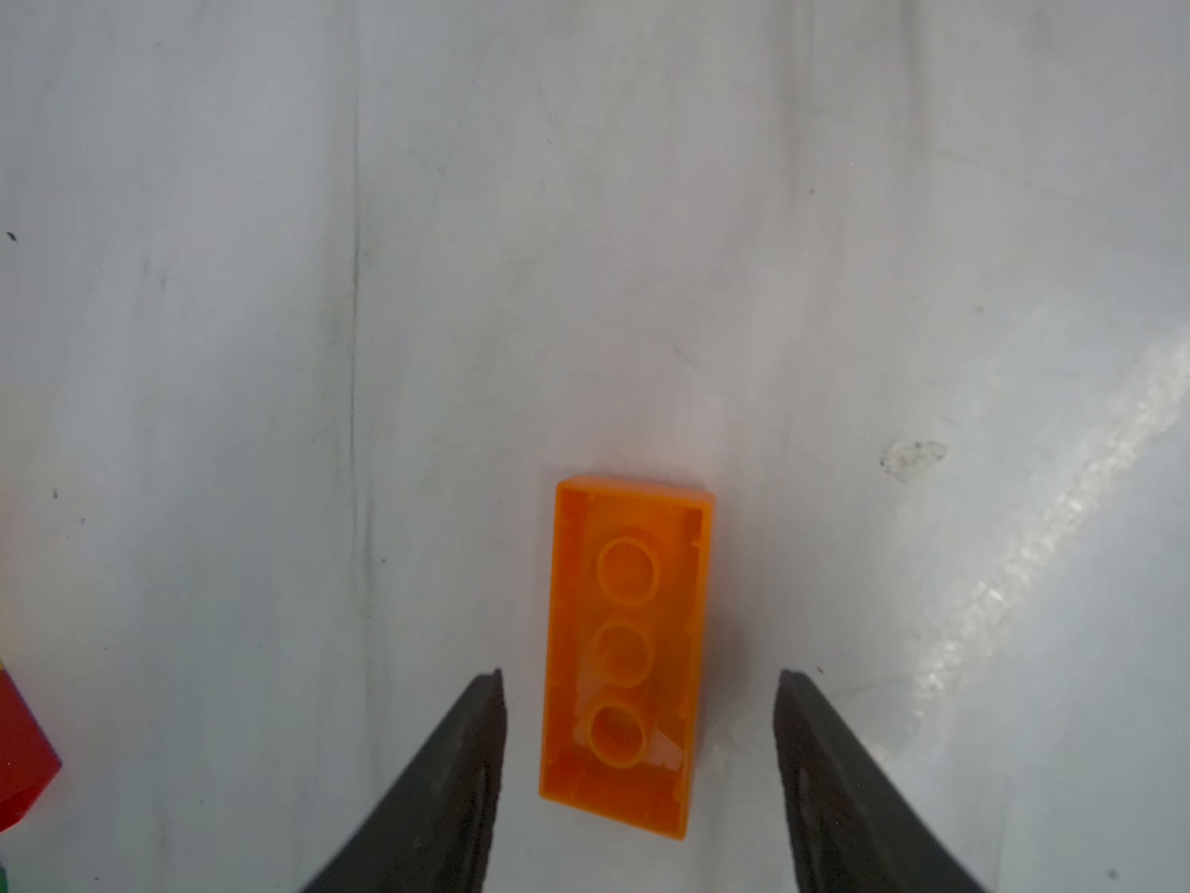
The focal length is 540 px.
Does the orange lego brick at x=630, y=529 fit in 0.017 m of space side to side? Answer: no
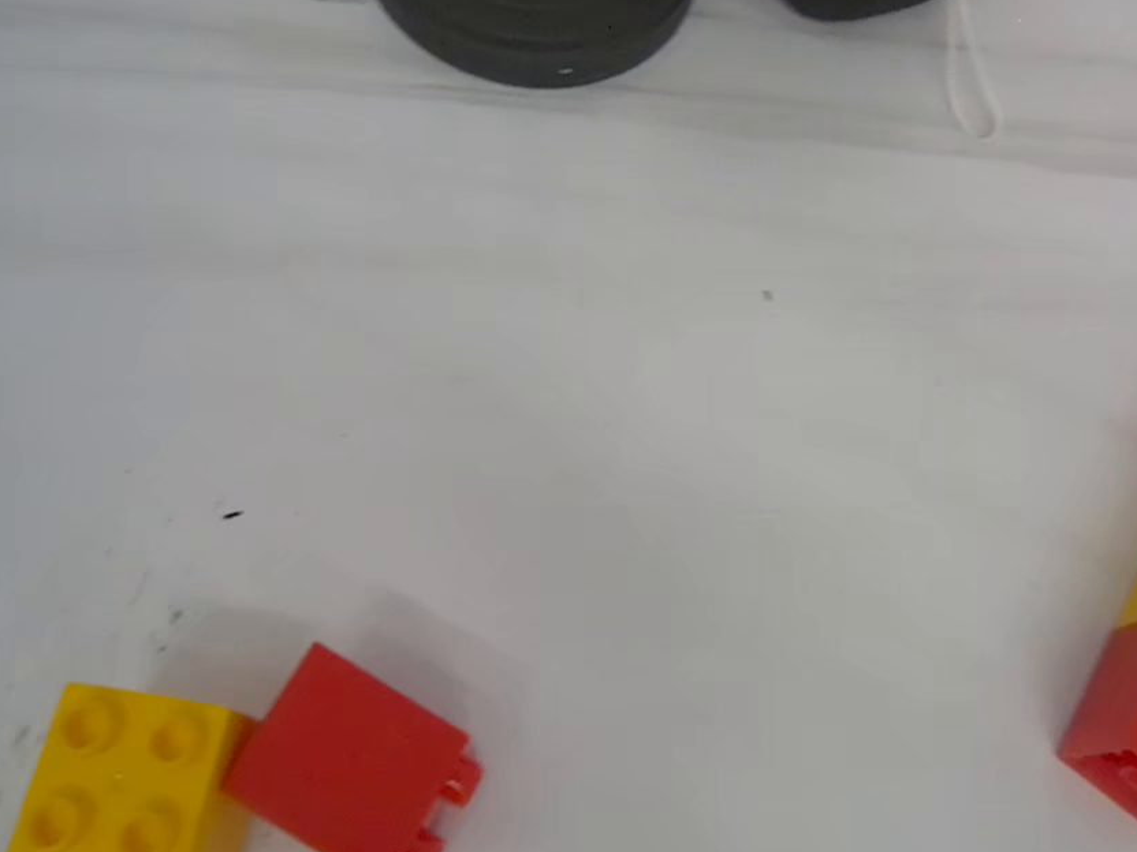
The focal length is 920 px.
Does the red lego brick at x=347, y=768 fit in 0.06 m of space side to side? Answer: yes
